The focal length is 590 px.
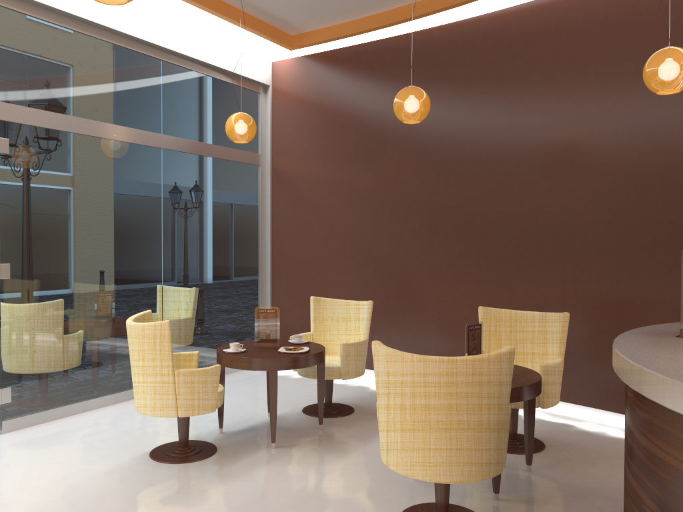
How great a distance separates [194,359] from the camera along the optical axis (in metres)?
4.62

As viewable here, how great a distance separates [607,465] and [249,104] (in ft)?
17.7

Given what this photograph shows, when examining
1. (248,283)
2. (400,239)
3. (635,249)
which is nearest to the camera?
(635,249)

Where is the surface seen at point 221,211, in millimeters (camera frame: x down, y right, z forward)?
(-511, -1378, 6808)

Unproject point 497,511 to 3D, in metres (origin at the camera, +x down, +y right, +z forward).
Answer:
(1.46, 0.89, 3.38)

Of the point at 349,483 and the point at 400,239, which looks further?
the point at 400,239

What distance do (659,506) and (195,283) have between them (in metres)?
5.22

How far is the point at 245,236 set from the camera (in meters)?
7.15

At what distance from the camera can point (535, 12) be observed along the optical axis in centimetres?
550

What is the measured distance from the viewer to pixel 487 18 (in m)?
5.82

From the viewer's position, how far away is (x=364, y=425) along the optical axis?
16.3 feet

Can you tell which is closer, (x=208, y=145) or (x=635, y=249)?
(x=635, y=249)

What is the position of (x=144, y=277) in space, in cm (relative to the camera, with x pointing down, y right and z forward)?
(21, -196, 589)

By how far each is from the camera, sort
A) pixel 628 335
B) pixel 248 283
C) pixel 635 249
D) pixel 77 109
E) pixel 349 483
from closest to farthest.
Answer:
pixel 628 335 < pixel 349 483 < pixel 635 249 < pixel 77 109 < pixel 248 283

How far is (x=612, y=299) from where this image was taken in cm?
502

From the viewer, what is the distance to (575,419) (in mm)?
5154

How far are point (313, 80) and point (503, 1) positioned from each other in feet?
7.73

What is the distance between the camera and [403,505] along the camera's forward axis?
11.3ft

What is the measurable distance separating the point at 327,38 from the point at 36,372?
15.0 ft

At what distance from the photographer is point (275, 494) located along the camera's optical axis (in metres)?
3.60

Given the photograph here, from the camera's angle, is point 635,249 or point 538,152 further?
point 538,152

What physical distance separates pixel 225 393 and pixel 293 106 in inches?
138

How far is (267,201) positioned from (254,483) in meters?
4.26
